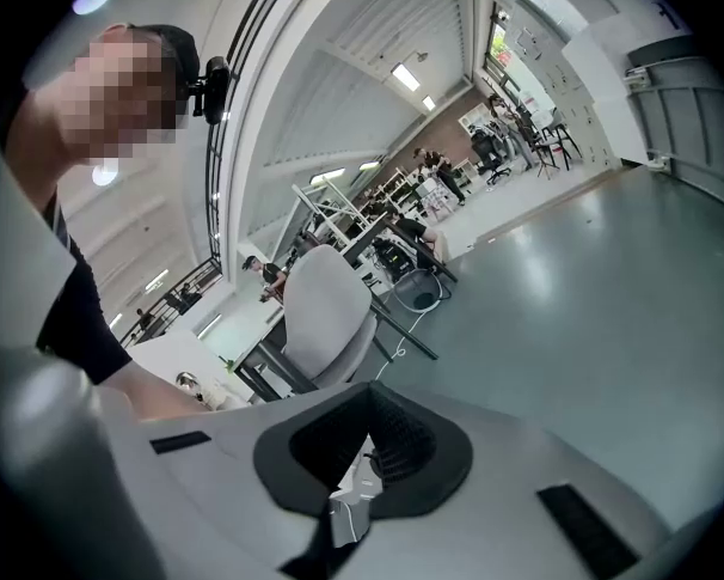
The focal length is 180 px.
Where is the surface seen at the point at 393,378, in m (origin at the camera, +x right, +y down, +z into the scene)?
(0.178, 0.506, 0.960)

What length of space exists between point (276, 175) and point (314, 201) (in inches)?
35.12

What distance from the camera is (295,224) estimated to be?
2.58 metres

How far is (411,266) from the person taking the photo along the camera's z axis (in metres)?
1.48

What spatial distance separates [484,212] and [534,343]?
273.1 cm

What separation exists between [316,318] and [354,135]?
4.59 meters

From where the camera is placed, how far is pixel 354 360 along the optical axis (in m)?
0.60

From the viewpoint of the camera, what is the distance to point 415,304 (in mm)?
1344

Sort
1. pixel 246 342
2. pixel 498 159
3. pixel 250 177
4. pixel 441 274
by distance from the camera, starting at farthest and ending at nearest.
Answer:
pixel 246 342 > pixel 498 159 > pixel 250 177 > pixel 441 274

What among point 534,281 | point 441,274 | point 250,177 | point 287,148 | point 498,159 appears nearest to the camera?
point 534,281

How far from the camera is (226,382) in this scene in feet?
9.52

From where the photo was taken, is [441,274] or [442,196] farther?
[442,196]

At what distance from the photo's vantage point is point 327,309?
0.49m

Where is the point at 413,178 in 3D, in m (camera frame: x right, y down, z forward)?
(1.596, -3.498, 5.041)

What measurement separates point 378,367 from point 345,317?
0.79 meters

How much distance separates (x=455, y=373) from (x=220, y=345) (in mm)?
6541

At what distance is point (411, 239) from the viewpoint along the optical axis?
114.3cm

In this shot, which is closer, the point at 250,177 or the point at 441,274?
the point at 441,274

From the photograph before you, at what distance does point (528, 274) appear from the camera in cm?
73.3

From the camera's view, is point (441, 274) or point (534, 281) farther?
point (441, 274)

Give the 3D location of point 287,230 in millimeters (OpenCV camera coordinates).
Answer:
(-1089, -870, 2480)

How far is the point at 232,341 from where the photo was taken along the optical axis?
5.08 meters

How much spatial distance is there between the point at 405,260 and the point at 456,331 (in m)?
0.81
